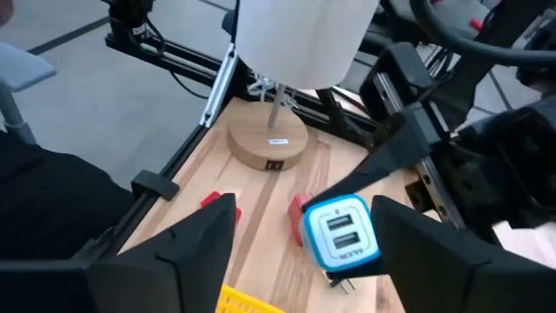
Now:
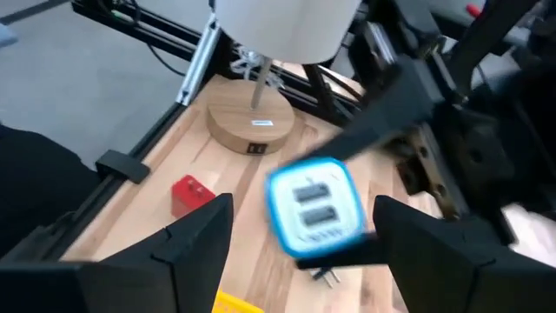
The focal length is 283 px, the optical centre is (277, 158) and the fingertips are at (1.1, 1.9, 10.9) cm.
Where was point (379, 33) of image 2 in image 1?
[385, 81]
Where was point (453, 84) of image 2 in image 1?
[446, 127]
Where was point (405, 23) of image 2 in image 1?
[405, 79]
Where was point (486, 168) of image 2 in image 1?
[476, 195]
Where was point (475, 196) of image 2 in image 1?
[469, 217]
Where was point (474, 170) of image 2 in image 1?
[467, 196]
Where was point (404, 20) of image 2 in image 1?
[405, 78]
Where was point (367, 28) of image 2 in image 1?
[375, 75]
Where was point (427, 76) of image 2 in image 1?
[426, 121]
